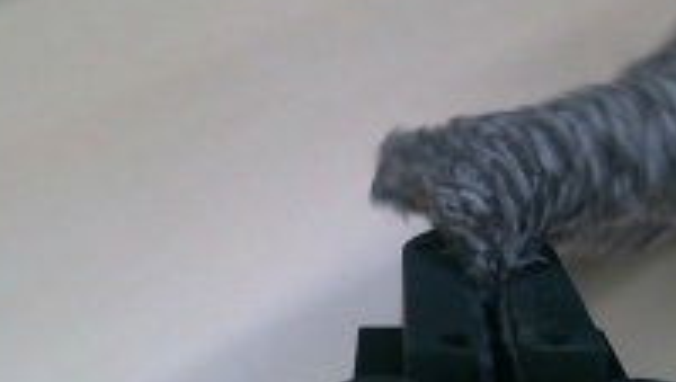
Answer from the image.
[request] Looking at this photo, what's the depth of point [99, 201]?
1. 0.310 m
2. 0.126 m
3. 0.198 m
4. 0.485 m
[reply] 1
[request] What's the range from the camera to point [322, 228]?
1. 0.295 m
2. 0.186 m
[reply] 1
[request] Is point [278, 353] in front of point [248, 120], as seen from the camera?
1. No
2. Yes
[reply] 2
